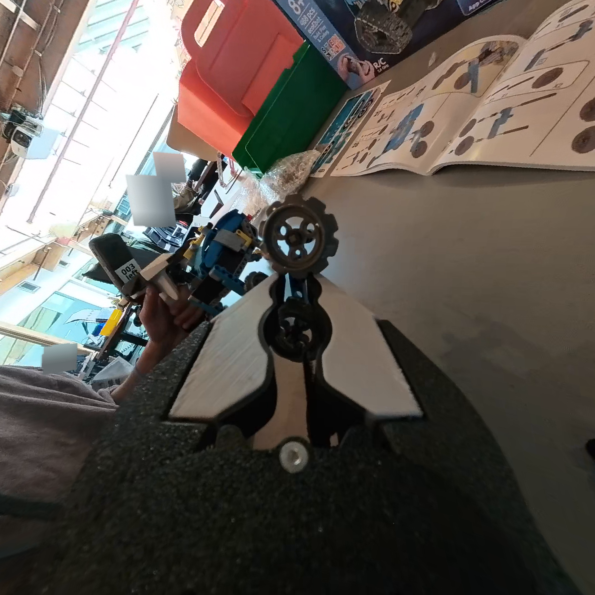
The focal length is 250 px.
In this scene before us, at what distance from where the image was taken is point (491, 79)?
0.693 feet

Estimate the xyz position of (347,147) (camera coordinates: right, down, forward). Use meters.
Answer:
(0.076, -0.229, 0.380)

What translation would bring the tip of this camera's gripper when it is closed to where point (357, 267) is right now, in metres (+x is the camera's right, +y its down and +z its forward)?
(0.057, -0.013, 0.084)

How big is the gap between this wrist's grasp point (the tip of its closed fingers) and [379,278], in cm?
9.1

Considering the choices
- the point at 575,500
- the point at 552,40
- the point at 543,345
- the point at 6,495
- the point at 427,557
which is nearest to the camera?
the point at 427,557

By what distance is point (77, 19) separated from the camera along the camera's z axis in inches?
135.50

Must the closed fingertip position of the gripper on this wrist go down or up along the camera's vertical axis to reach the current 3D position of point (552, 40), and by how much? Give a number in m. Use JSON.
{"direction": "up", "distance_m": 0.160}

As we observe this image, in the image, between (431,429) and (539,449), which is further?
(539,449)

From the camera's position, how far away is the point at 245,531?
42 mm

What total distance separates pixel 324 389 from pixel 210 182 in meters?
3.25

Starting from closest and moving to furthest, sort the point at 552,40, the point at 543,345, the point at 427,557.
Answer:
the point at 427,557 < the point at 543,345 < the point at 552,40

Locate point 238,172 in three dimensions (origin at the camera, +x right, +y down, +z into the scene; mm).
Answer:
(-261, -558, 1111)

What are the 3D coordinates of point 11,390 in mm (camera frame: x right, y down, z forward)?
(-343, 111, 299)

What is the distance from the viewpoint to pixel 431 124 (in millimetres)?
228

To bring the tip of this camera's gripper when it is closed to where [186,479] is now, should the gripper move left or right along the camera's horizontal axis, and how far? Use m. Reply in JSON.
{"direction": "left", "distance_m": 0.021}

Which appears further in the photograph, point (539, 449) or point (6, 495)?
point (6, 495)

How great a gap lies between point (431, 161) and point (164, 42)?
22.790 feet

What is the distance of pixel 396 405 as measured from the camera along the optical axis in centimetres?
6.5

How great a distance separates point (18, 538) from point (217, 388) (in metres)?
0.31

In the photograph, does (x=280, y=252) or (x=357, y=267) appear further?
(x=357, y=267)

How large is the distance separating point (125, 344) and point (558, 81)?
4.68 meters

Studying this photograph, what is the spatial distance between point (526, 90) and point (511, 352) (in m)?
0.18

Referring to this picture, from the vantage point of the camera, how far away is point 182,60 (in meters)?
4.81

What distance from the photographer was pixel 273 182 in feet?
1.44

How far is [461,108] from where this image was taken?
0.22 m

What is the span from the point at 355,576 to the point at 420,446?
0.093 ft

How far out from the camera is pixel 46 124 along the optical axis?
11.679ft
